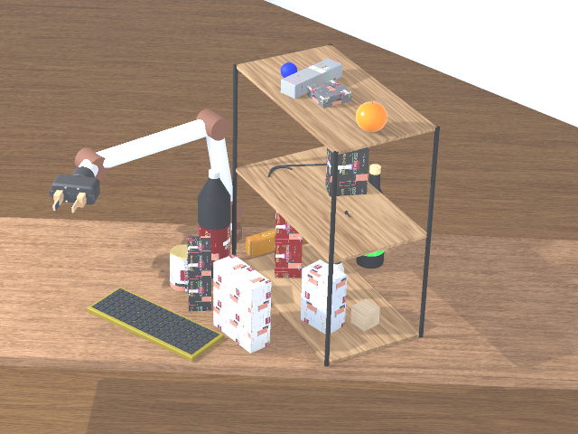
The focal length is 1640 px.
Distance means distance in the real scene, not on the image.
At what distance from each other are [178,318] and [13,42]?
150.34 inches

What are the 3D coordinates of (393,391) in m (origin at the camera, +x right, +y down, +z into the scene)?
(0.350, 0.587, 5.492)

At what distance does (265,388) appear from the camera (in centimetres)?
549.2

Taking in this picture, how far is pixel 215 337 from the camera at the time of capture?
4.190m

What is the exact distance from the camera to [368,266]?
14.790ft

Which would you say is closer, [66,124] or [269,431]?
[269,431]

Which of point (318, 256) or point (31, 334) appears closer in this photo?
point (31, 334)

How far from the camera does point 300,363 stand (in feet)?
13.535

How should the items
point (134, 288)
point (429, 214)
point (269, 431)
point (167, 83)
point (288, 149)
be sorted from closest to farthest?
point (429, 214) → point (134, 288) → point (269, 431) → point (288, 149) → point (167, 83)

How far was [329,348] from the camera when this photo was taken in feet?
13.422

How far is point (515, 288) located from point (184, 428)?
4.499 ft

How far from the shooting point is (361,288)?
14.469 feet

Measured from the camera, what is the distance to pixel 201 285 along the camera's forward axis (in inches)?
168.27

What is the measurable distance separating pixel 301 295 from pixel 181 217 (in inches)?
83.08

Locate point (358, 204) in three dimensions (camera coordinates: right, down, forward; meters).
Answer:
(0.177, -0.031, 4.197)

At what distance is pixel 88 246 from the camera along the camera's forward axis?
4.576 meters

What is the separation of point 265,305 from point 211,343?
7.01 inches
